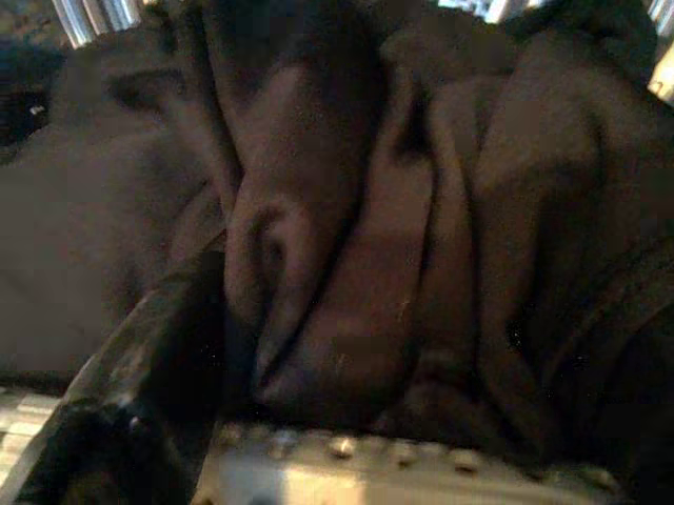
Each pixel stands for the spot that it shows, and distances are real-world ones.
(1) If I drew a straight line from pixel x=440, y=422 to pixel x=425, y=409, how long would it be?
Solution: 0.4 centimetres
(2) Tell me how far into the scene pixel x=487, y=150 sits, measured from the camera.
A) 15.6 centimetres B) 28.7 centimetres C) 8.4 centimetres D) 53.0 centimetres
Solution: C
(3) Tell me how far into the scene pixel x=440, y=422 sits, measured from the camera.
A) 8.4 centimetres B) 4.8 centimetres
Solution: A
(4) Tell me the distance between the camera and pixel x=222, y=118.
A) 18.8 centimetres B) 9.3 centimetres
Solution: B
(5) What distance is pixel x=425, y=409 from the camera at?
A) 8.4 centimetres B) 4.2 centimetres
Solution: A
(6) camera to pixel x=462, y=315 distance pls
A) 8.1 centimetres B) 14.8 centimetres
Solution: A
(7) Pixel x=253, y=266 is how far from the camera?
A) 15.6 centimetres B) 1.8 centimetres C) 3.7 centimetres D) 7.6 centimetres
Solution: D
(8) Camera distance of pixel x=299, y=331?
A) 3.9 centimetres B) 7.9 centimetres C) 15.8 centimetres
Solution: B
